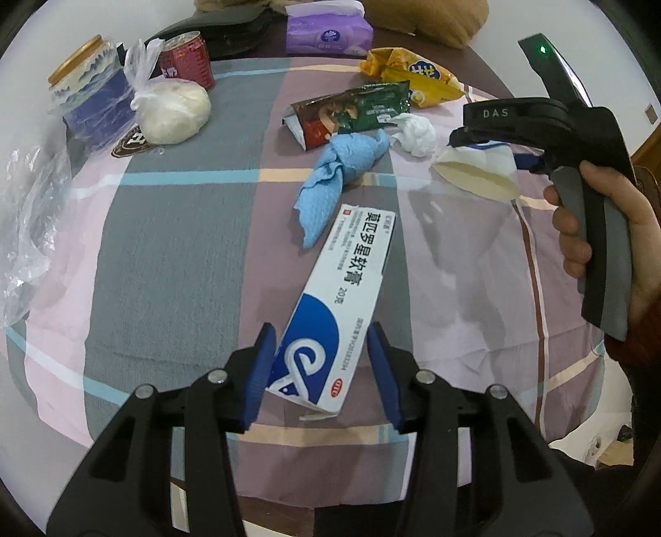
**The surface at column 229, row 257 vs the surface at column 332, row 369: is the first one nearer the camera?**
Nope.

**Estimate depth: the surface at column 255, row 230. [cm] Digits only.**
19.2

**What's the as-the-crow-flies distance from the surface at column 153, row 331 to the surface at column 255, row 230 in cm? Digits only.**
11.5

